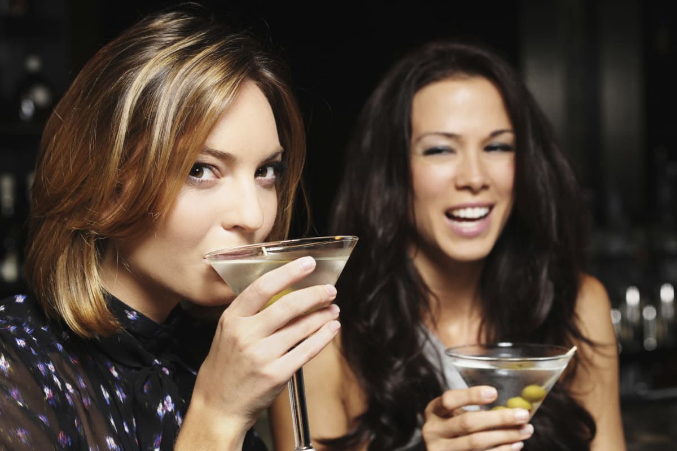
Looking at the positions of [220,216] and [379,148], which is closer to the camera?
[220,216]

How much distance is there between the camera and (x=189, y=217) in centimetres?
126

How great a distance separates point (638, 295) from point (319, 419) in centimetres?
204

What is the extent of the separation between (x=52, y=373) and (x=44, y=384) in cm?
3

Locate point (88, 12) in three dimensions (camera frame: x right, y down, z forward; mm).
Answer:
(-1229, -1049, 3592)

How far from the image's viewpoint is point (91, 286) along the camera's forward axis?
1.32 meters

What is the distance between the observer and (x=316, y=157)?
175 inches

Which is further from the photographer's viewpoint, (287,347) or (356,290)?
(356,290)

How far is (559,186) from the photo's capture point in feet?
7.39

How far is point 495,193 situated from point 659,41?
3124 mm

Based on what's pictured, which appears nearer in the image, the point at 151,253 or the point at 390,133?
the point at 151,253

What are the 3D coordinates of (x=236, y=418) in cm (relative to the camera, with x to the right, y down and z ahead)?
(-16, 30, 113)

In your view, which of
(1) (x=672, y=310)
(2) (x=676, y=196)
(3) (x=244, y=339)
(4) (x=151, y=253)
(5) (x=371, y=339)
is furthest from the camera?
(2) (x=676, y=196)

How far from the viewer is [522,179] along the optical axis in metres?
2.13

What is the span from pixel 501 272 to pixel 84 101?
139cm

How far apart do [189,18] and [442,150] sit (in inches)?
35.5

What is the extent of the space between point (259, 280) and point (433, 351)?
117cm

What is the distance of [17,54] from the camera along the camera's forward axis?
12.2 ft

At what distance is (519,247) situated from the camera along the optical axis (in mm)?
2289

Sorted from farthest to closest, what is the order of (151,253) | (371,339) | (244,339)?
1. (371,339)
2. (151,253)
3. (244,339)

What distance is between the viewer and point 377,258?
85.1 inches

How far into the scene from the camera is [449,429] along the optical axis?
1.56m

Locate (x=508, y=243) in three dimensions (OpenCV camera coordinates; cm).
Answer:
(53, 6, 229)
